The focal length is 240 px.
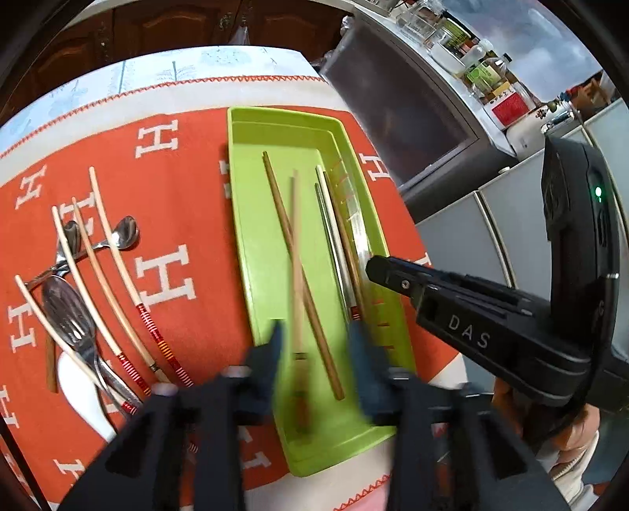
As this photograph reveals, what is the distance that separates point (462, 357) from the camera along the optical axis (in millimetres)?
267

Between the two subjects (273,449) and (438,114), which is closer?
(273,449)

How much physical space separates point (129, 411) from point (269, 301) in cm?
15.0

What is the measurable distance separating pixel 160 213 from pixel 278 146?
0.139 meters

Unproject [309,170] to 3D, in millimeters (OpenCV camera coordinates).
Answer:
(-3, -101, 242)

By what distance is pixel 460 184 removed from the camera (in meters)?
0.495

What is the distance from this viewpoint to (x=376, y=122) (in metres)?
0.598

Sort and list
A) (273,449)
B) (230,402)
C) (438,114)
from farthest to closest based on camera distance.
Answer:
(438,114)
(273,449)
(230,402)

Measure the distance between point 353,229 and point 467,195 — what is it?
0.431 metres

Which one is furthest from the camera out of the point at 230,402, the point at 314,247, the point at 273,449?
the point at 314,247

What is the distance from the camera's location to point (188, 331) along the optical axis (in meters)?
0.160

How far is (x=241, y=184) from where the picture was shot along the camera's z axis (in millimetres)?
207

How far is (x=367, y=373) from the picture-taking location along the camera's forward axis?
0.270 feet

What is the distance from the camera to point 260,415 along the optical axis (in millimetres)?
68

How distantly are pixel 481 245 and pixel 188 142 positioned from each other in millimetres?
596

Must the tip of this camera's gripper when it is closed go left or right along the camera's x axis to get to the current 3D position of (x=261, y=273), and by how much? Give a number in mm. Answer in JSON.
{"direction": "left", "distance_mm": 42}

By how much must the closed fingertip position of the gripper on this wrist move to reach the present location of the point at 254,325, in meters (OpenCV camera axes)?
(-0.036, 0.001, 0.012)

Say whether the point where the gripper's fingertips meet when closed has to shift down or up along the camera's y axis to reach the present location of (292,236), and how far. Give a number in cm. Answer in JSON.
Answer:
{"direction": "up", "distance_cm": 6.1}

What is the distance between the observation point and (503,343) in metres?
0.061

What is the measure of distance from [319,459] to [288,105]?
37.6 centimetres

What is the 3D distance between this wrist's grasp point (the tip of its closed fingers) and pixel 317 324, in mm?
69

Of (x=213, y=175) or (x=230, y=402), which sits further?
(x=213, y=175)

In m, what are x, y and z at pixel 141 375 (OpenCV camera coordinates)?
(-0.128, 0.081, 0.134)

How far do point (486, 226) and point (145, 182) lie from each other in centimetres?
61.7

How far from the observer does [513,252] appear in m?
0.406

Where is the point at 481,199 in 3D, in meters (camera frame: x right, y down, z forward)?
(0.391, -0.155, 0.447)

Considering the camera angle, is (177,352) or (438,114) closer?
(177,352)
